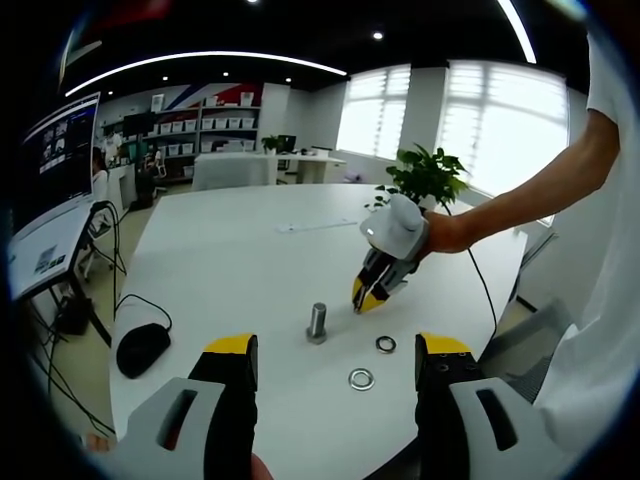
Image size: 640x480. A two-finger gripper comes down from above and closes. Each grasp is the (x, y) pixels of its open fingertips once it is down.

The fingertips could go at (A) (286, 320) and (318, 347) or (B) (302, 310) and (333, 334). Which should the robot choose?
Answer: B

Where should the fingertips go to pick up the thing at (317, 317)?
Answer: [[299, 322], [333, 317]]

